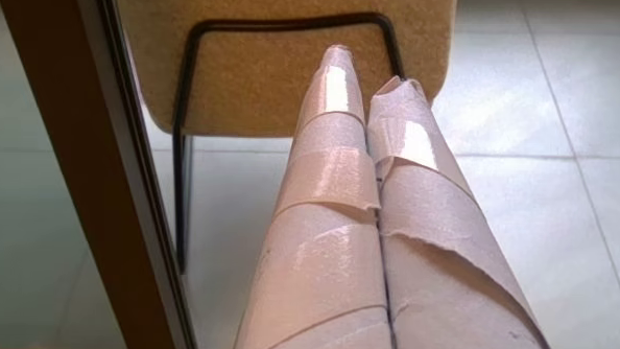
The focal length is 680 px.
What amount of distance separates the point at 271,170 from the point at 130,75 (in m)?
1.024

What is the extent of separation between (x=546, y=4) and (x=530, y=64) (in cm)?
35.6

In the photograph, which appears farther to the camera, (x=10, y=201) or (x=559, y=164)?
(x=559, y=164)

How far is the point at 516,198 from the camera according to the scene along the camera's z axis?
1.780 m

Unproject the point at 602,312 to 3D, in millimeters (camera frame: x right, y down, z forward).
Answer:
(651, 309, 1518)

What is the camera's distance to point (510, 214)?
174.0 centimetres

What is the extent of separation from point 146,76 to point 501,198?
1001 mm

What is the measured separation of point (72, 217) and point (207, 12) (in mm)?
391

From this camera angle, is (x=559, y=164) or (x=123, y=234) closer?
(x=123, y=234)

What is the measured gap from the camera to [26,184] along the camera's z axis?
0.947m

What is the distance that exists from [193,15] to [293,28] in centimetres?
16.7

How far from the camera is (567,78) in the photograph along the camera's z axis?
2116 millimetres

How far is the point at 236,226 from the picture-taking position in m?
1.762

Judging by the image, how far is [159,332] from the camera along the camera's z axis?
1150 millimetres

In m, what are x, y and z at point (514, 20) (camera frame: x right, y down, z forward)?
(0.705, -0.532, 2.347)

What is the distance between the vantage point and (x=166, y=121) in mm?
1272

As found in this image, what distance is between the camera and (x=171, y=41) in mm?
1158

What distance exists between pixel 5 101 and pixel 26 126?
0.041m

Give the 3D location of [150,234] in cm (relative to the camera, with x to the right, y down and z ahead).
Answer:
(-23.5, 8.9, 100.2)

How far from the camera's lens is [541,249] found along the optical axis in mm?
1658
